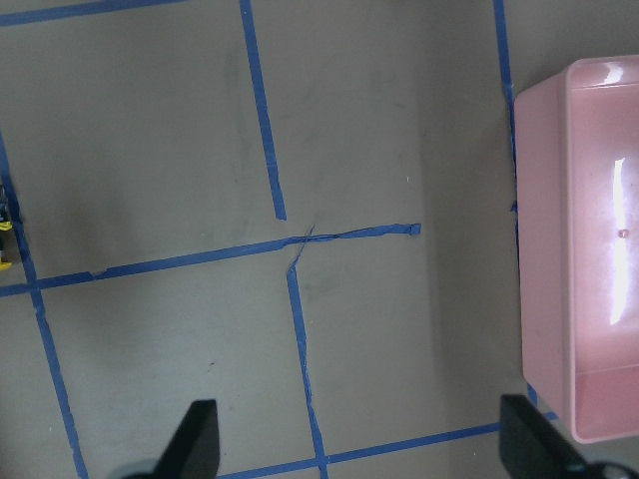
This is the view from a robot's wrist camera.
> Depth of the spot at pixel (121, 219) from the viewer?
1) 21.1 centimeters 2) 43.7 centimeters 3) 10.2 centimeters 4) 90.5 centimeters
2
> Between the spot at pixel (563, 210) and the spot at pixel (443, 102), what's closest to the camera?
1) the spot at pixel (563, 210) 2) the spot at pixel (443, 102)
1
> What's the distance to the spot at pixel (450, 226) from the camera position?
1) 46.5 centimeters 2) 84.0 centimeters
1
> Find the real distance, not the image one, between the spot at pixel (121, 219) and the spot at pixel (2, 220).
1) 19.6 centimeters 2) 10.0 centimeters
2
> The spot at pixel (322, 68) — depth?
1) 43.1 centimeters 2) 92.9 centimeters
1
